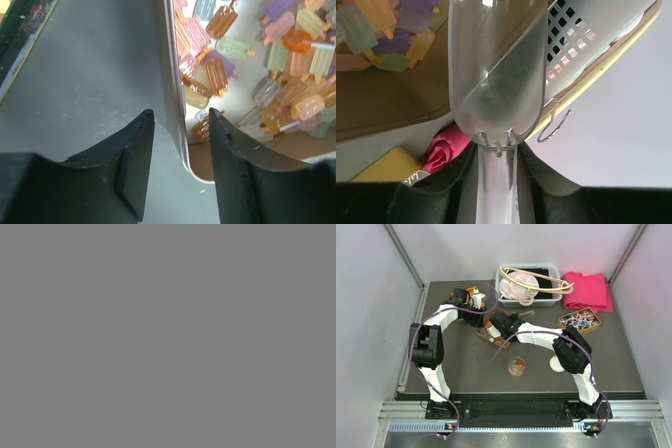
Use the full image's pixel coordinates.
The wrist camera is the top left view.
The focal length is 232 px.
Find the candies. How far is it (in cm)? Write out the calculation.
Pixel: (282, 32)
Edge pixels: (266, 40), (293, 13)
Apparent size = √((293 − 266)² + (40 − 13)²) = 38 px
Physical size ≈ 3.1 cm
Distance from the camera = focal length × physical size / apparent size = 232 × 3.1 / 38 = 18.9 cm
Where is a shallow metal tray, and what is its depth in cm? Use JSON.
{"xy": [171, 60], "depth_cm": 13.0}
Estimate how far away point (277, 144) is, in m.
0.20
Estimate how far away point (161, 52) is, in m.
0.18
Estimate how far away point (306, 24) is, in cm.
19.7
